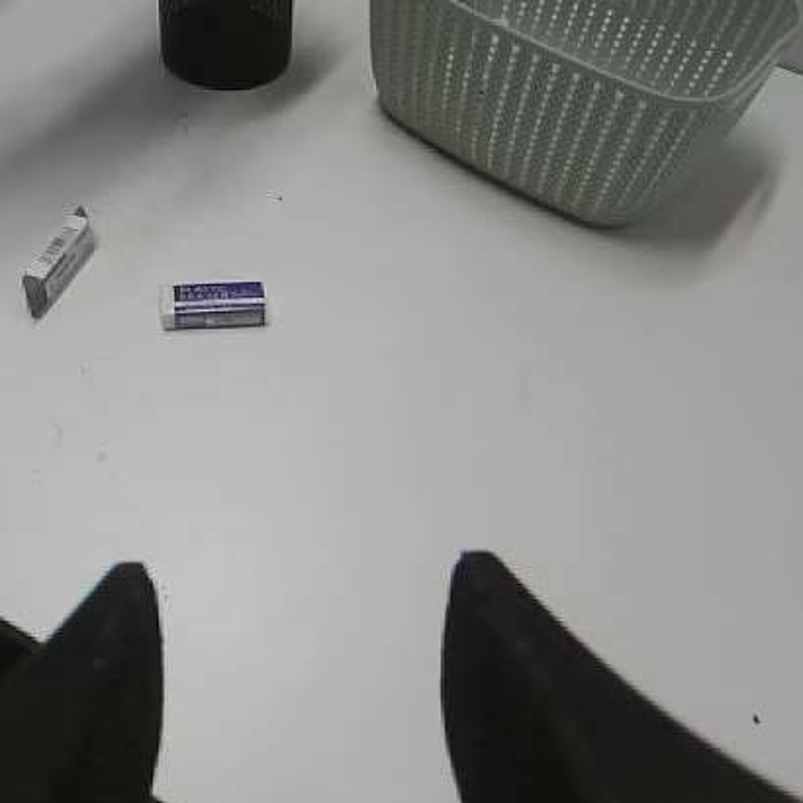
[request] Which side edge of the image is the eraser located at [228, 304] not close to, right or left?
[reply] right
[request] If someone accidentally deleted half the image and the eraser vanished, which half went, right or left?
[reply] left
